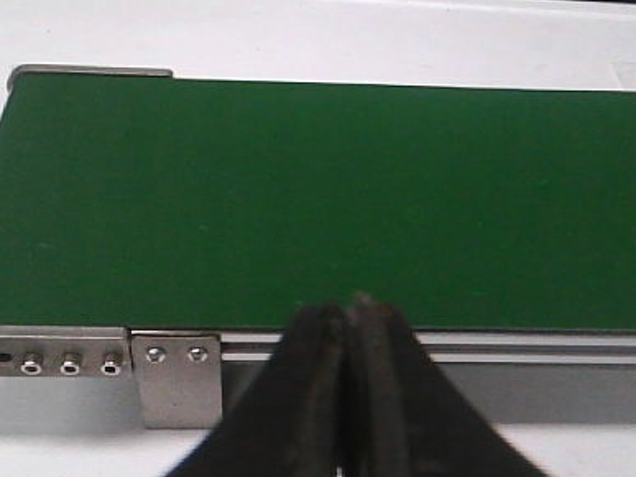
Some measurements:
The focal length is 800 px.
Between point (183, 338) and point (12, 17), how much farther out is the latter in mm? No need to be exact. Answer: 232 millimetres
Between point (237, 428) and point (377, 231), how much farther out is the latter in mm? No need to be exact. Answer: 263 millimetres
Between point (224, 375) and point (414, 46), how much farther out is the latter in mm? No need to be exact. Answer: 182 millimetres
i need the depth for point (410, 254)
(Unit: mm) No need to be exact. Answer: 340 millimetres
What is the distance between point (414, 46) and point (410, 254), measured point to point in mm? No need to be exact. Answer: 253 millimetres
